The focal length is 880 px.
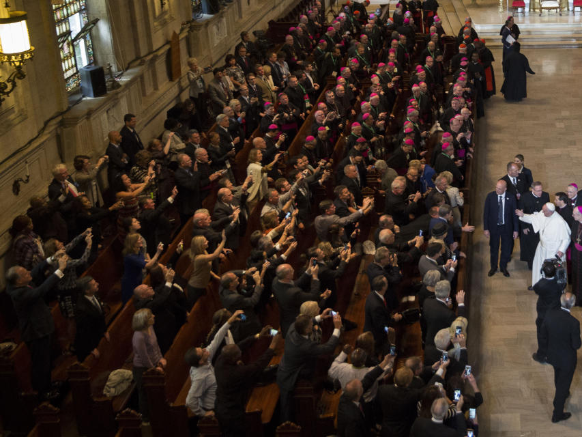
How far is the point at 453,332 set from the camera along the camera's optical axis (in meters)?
8.11

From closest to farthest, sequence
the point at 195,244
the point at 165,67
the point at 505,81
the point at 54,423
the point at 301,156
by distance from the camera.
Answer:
the point at 54,423 < the point at 195,244 < the point at 301,156 < the point at 165,67 < the point at 505,81

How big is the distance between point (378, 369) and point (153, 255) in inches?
158

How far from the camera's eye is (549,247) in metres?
10.8

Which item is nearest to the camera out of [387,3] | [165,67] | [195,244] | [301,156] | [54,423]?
[54,423]

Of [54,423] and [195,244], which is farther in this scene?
[195,244]

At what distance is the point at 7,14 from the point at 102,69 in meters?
2.55

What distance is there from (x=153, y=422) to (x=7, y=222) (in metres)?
3.37

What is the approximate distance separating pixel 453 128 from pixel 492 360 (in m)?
4.37

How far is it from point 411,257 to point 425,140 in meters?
4.37

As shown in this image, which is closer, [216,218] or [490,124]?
[216,218]

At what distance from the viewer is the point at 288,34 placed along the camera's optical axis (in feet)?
66.8

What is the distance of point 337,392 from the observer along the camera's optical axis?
8433 millimetres

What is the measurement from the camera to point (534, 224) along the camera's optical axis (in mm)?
10898

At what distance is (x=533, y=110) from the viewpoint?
18.5 metres

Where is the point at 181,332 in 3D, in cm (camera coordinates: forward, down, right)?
(853, 111, -106)

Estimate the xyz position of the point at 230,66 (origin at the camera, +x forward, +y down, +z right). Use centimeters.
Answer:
(1570, -272, -109)

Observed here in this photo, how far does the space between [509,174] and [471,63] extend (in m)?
6.28

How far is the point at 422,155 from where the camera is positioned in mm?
13269

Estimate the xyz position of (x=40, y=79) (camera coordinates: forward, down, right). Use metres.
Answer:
(11.29, -1.78, -3.22)

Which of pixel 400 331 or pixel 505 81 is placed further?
pixel 505 81

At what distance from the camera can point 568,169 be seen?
15208 millimetres

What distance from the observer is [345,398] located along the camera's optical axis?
23.5ft
